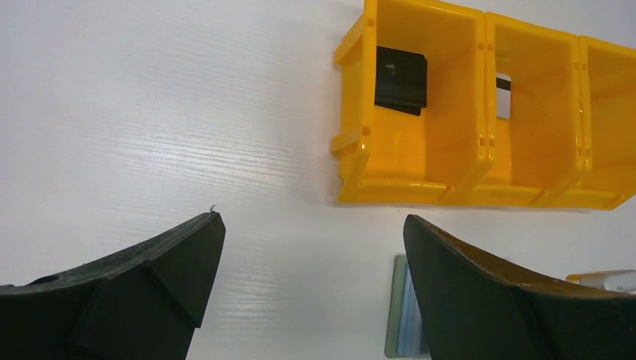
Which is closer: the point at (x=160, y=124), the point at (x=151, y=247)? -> the point at (x=151, y=247)
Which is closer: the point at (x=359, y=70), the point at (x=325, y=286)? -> the point at (x=359, y=70)
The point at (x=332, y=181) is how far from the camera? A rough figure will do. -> Looks like 322 millimetres.
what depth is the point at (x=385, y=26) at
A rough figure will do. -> Roughly 300 millimetres.
